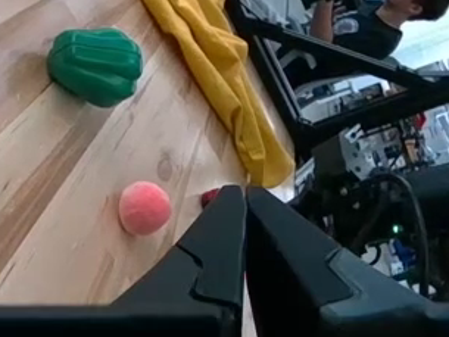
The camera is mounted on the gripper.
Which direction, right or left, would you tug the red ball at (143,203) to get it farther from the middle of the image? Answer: left
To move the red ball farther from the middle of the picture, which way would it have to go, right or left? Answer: left
